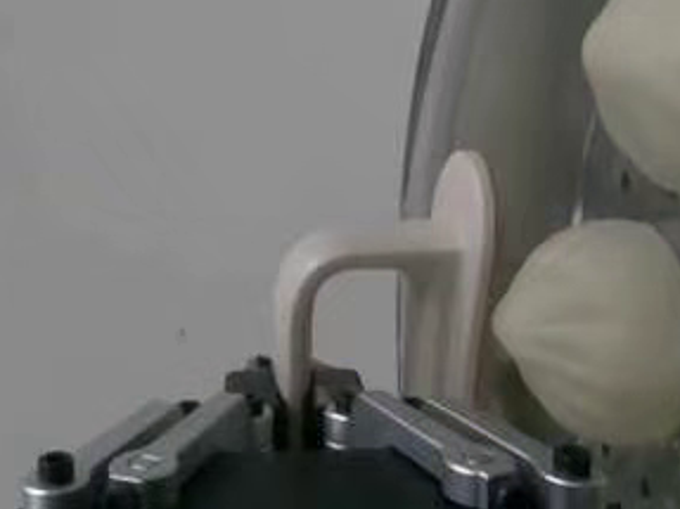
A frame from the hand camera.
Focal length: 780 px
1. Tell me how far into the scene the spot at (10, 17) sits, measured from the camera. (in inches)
roughly 17.6 inches
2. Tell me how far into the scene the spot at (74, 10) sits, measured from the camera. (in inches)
roughly 17.7 inches
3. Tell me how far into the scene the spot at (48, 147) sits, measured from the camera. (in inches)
roughly 18.2 inches
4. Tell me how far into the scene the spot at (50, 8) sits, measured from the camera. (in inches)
roughly 17.7 inches
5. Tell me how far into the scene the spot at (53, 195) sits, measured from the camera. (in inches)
roughly 18.4 inches
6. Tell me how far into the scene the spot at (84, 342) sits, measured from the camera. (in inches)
roughly 19.1 inches
